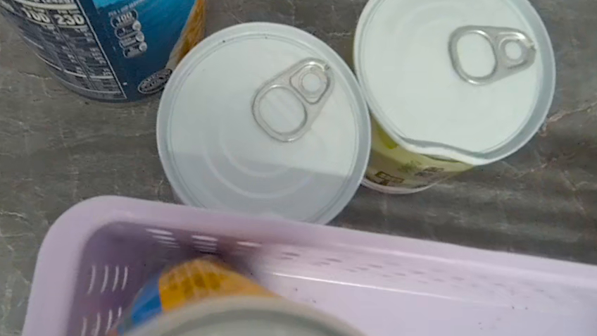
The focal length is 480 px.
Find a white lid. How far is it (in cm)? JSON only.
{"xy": [232, 167], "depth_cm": 16.6}
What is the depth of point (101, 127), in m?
0.227
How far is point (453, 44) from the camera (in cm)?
17.6
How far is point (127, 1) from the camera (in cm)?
14.8
